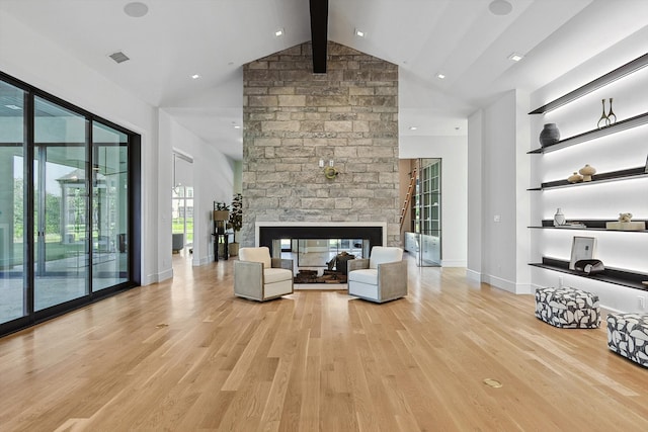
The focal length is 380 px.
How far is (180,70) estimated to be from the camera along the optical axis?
19.5 feet

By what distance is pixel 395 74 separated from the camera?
666 cm

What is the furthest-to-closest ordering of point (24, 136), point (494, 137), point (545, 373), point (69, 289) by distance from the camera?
point (494, 137), point (69, 289), point (24, 136), point (545, 373)

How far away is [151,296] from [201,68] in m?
3.61

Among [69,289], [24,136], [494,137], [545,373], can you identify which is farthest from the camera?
[494,137]

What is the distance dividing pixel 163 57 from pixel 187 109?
157 centimetres

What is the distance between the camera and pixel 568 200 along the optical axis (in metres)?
5.20

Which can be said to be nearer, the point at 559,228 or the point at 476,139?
the point at 559,228

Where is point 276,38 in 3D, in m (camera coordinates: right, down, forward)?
(-0.75, -2.83, 6.13)

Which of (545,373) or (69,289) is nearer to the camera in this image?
(545,373)

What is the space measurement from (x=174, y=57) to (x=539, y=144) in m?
5.50

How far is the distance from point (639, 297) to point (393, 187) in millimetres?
3596

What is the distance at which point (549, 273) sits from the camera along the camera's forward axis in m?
5.48

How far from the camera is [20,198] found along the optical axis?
3965mm

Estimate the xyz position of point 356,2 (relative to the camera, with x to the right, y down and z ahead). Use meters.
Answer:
(0.45, -2.93, 5.27)

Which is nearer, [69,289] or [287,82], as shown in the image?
[69,289]

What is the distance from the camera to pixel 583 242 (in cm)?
477

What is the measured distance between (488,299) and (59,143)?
5.91 m

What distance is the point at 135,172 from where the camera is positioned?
21.1ft

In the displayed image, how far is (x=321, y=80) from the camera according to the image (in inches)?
262

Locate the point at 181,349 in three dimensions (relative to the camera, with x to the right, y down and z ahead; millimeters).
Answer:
(-1234, 1159, 3334)

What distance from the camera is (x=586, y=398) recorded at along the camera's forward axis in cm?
243

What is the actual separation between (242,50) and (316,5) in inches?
77.1
